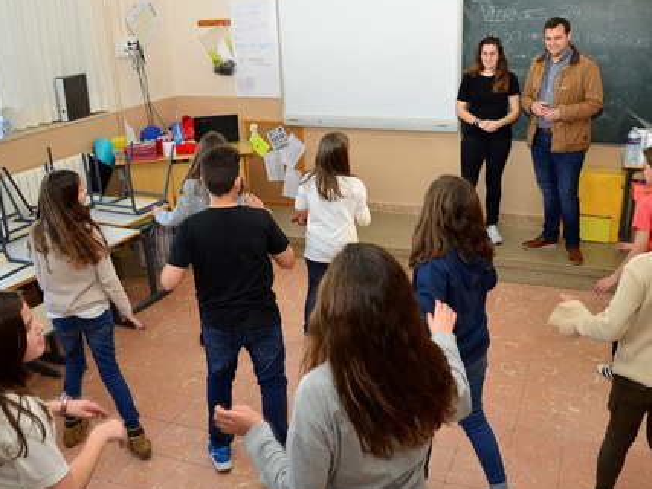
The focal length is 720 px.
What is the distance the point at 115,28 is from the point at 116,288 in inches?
136

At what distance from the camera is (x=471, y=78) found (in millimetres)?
5127

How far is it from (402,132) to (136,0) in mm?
2481

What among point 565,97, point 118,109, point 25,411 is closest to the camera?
point 25,411

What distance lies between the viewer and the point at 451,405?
1563 millimetres

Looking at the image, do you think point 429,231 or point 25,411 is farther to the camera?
point 429,231

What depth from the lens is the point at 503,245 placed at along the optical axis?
5471 mm

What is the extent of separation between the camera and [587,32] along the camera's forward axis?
518 cm

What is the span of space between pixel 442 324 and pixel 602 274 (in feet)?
11.5

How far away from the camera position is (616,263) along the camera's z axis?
5.02m

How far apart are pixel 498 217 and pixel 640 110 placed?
1.31 meters

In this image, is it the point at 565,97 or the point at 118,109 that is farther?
the point at 118,109

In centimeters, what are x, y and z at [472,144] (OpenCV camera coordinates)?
(108, -74, 530)

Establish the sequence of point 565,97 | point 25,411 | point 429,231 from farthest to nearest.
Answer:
point 565,97
point 429,231
point 25,411

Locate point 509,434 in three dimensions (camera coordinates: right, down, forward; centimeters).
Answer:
(87, 90, 339)

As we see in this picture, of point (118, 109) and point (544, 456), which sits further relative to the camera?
point (118, 109)

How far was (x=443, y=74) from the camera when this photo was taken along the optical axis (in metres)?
5.72

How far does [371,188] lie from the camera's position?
634cm

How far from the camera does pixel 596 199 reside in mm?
5298

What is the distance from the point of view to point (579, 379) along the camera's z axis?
3.84 meters

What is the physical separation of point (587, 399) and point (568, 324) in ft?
4.60

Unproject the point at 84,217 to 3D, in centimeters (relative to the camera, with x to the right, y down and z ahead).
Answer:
(-100, -11, 306)

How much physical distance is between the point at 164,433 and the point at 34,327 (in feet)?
5.88
